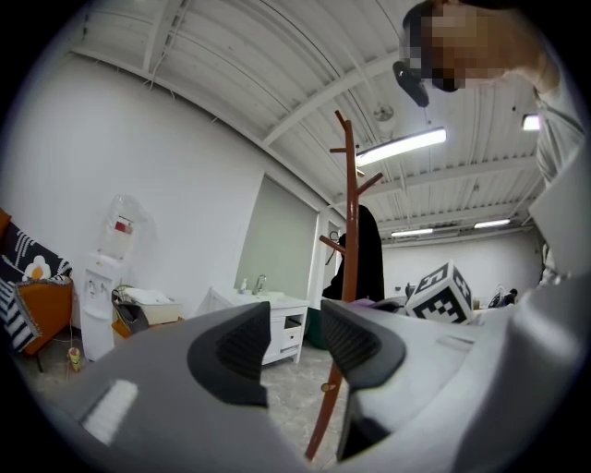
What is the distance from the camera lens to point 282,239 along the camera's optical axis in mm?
2118

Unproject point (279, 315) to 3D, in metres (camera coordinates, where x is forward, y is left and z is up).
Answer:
(1.215, 0.183, -0.776)

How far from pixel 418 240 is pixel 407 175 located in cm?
274.2

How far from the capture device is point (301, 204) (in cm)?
258.7

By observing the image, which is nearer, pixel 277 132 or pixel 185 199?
pixel 185 199

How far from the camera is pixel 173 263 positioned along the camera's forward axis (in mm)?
980

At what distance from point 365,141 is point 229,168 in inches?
70.65

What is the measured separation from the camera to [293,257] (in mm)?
2258

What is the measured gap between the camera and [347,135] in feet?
1.51

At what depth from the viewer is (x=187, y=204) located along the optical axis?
1.13m

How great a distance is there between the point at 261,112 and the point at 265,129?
264mm

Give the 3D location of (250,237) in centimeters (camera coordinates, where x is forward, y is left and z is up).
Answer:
(170.0, 60.4, -4.0)

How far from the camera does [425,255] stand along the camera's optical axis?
11.266ft

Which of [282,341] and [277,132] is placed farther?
[277,132]

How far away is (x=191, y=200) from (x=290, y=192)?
1.55 m

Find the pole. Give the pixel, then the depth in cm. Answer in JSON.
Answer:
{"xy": [350, 223], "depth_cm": 34.1}

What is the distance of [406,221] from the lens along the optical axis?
3062mm

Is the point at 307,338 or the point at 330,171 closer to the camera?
the point at 307,338
